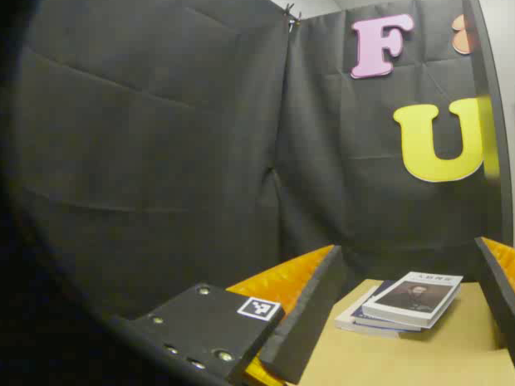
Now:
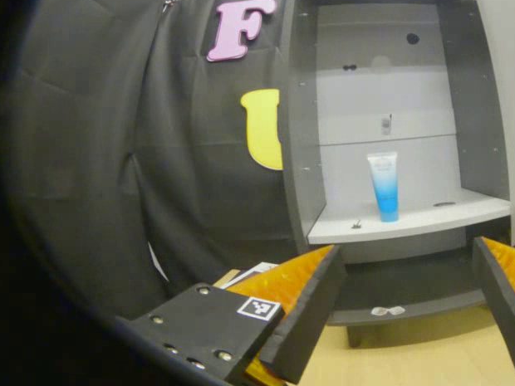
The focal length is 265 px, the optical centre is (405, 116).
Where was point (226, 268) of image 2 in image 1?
[360, 277]
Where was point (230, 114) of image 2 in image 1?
[381, 129]
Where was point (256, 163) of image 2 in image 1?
[412, 176]
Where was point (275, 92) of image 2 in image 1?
[431, 107]
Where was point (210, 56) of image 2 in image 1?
[354, 73]
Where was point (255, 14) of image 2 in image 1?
[394, 31]
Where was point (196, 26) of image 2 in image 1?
[332, 45]
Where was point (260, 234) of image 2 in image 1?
[412, 245]
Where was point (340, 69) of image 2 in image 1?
hidden
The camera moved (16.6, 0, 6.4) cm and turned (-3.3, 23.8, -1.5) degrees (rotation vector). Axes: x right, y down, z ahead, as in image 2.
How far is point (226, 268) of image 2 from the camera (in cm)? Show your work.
Match in image 1: (360, 277)
Lens distortion: too large to triangulate
Depth ≈ 70.4 cm
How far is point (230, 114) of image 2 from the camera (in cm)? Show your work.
Match in image 1: (381, 129)
Lens distortion: too large to triangulate
Depth ≈ 83.4 cm
